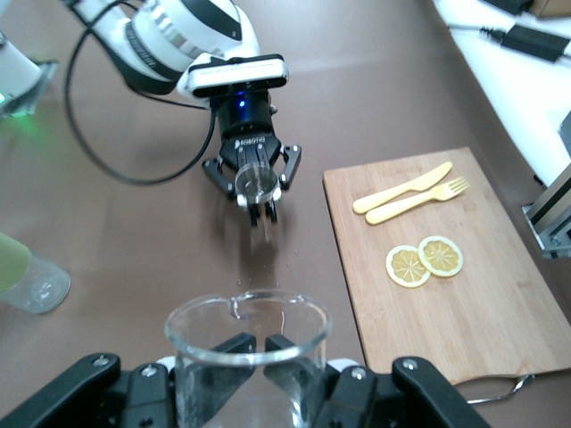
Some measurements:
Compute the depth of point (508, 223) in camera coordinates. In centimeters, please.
approx. 47.3 centimeters

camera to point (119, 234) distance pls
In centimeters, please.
approx. 55.5 centimeters

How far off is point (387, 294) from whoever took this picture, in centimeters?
approx. 43.9 centimeters

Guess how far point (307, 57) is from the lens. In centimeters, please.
approx. 74.6 centimeters

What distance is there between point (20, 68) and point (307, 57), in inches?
approx. 25.2 inches

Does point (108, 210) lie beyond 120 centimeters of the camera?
no

